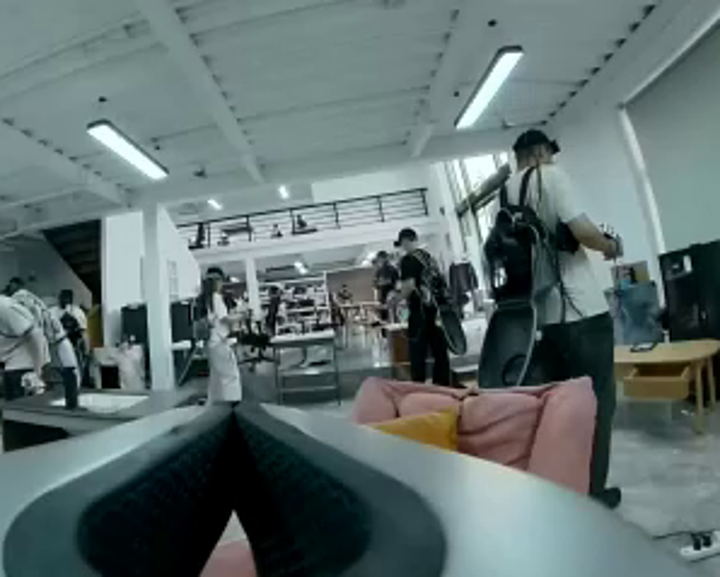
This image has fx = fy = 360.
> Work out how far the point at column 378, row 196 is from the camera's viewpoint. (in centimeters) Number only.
602.3
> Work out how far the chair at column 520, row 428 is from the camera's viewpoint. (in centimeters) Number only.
87.7
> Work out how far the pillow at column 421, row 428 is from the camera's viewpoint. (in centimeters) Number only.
90.4
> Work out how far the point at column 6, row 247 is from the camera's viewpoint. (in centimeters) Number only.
384.1
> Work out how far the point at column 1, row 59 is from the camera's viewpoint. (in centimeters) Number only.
130.2
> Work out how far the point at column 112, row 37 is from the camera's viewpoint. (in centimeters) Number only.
156.6
